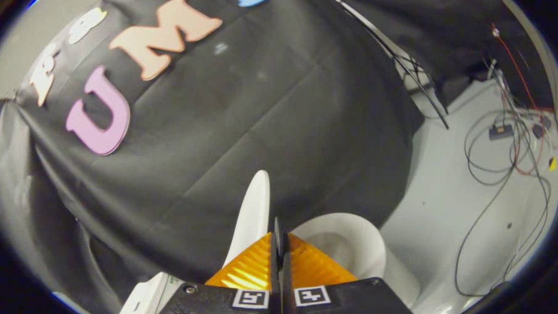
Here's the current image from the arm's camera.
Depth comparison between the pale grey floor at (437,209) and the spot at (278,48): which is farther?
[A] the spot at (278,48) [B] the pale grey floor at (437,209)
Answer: A
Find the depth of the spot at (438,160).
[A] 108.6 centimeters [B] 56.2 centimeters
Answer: B
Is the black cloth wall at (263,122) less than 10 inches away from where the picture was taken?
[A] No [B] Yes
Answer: A
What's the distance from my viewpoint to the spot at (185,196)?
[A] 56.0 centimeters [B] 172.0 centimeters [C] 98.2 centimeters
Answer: A
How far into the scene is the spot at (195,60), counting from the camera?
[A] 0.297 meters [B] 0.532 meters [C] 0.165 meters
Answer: B
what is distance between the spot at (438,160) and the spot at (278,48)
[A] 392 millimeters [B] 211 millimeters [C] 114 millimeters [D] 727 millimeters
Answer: D
